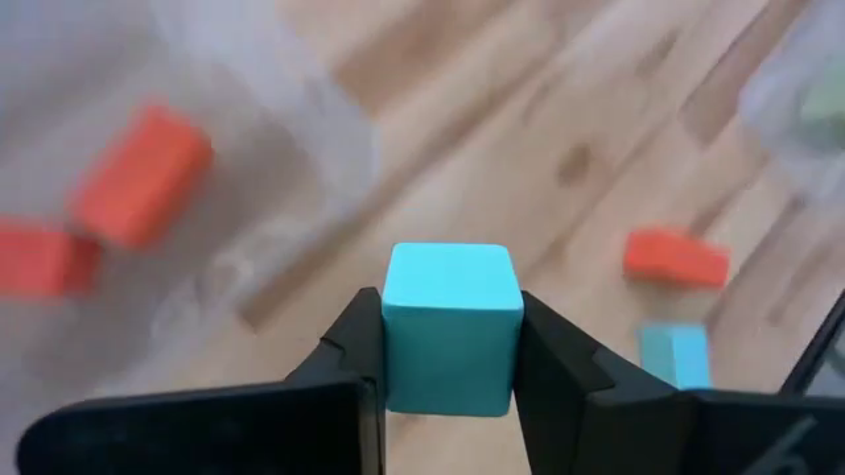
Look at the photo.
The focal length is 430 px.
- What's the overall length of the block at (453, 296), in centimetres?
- 4.0 cm.
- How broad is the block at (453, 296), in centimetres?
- 2.7 cm.
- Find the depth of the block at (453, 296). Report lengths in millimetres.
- 90 mm.
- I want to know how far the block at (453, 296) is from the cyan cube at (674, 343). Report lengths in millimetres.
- 252 mm.
